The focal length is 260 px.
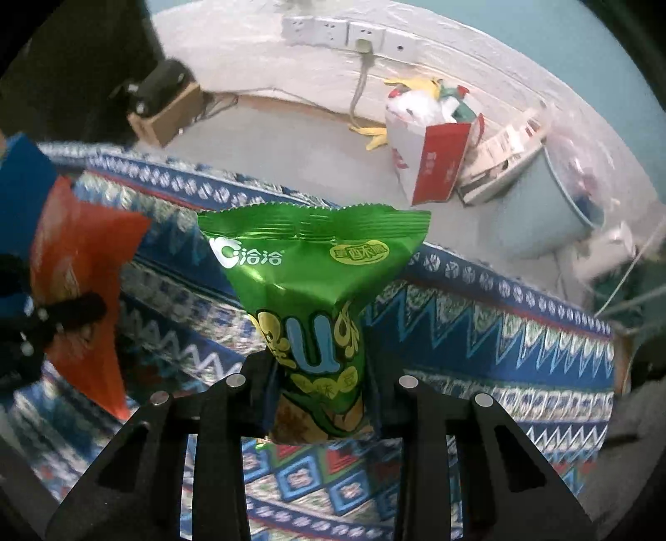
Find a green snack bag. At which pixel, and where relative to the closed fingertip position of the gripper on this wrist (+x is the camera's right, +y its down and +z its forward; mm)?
(312, 283), offset (-4, -32, -56)

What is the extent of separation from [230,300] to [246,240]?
94 mm

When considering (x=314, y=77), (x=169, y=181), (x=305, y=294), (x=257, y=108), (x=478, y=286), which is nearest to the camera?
(x=305, y=294)

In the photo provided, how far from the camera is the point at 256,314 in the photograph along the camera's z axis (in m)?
0.079

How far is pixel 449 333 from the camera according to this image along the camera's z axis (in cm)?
14.3

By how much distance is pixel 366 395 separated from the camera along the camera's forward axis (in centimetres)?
8.3

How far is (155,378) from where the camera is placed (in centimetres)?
14.4

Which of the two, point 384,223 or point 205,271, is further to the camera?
point 205,271

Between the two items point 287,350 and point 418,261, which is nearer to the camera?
point 287,350

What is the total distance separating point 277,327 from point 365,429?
2.51 inches

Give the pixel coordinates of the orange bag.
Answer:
[83, 266]

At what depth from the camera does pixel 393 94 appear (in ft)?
1.360

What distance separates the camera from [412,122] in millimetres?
383

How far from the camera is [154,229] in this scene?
16.4 centimetres

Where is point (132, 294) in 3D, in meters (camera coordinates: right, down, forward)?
(-0.144, 0.019, 0.156)

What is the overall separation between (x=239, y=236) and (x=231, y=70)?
86.2cm

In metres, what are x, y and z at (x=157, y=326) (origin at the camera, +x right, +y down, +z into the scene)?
(-0.117, 0.040, 0.153)

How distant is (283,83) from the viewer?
2.032 ft

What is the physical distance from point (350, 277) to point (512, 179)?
650 millimetres
